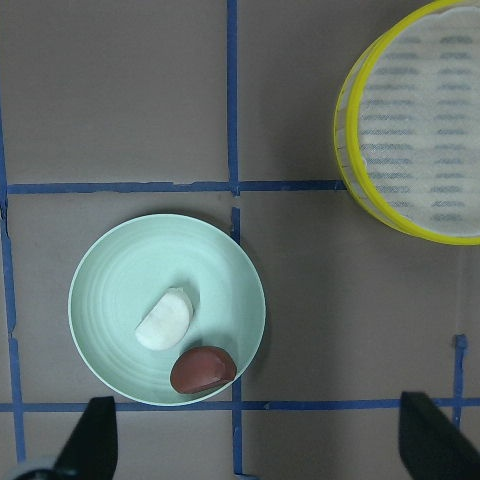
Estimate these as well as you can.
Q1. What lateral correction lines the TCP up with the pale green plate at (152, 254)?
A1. Left 8.4 centimeters.

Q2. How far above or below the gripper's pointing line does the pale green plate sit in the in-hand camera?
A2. Up 0.7 centimeters.

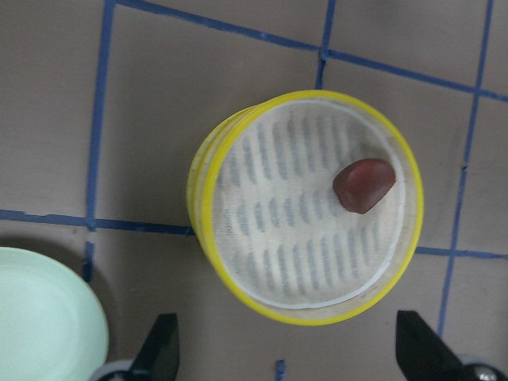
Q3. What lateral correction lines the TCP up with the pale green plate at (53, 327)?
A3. Left 23.5 centimeters.

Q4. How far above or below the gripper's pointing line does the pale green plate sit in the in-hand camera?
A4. Down 11.7 centimeters.

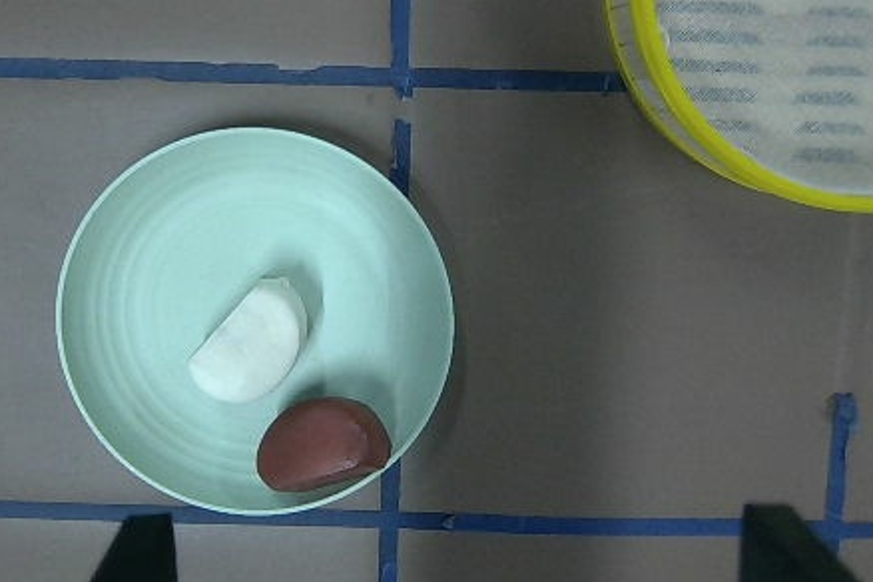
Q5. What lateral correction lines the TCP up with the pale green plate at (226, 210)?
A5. Left 9.5 centimeters.

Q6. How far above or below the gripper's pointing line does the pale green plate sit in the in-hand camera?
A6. Up 1.8 centimeters.

